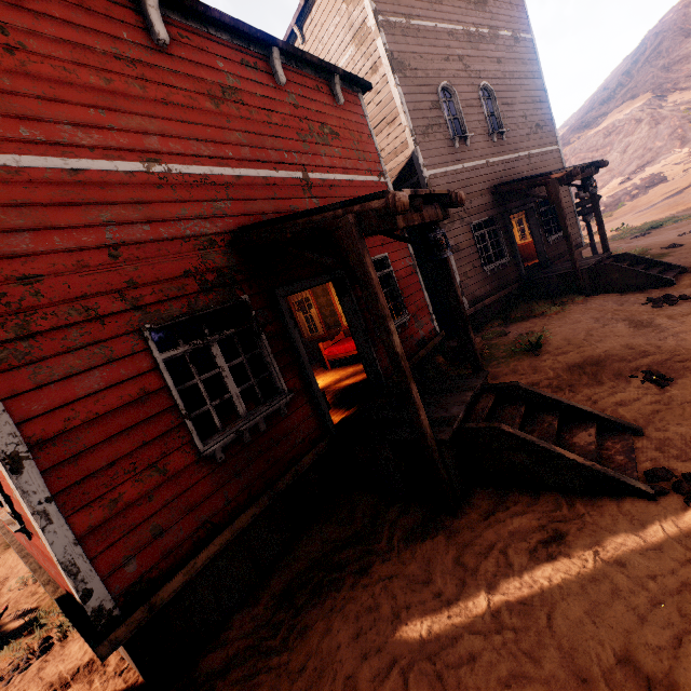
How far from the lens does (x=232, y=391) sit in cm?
424

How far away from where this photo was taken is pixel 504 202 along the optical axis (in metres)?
11.4

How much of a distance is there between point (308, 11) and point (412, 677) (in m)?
15.0

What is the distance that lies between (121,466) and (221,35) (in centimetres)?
597

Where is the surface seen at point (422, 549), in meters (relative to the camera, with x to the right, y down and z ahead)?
(0.85, 2.23, 3.79)

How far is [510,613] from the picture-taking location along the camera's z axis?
2.83 metres

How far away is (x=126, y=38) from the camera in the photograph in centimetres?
396

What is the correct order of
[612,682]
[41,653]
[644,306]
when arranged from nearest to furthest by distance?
[612,682] → [41,653] → [644,306]

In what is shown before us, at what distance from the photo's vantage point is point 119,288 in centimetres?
345

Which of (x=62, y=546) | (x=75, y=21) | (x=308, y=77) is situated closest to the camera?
(x=62, y=546)

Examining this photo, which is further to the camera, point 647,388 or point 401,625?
point 647,388

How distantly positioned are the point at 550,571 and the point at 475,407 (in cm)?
207

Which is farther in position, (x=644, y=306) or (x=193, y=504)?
(x=644, y=306)

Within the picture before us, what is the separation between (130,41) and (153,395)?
13.4 feet

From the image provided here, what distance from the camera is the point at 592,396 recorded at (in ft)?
17.2

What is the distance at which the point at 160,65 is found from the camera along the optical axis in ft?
13.9

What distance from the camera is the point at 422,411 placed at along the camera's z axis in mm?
3895

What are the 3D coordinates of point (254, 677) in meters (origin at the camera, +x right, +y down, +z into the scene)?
(-0.82, 2.97, 3.09)

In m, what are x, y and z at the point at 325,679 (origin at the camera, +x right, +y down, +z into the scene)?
(-0.16, 2.76, 2.85)

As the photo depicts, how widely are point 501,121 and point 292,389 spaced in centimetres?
1198

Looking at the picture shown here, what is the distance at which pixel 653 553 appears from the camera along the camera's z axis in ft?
9.42

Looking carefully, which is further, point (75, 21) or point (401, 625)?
point (75, 21)

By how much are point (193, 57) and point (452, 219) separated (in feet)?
24.5
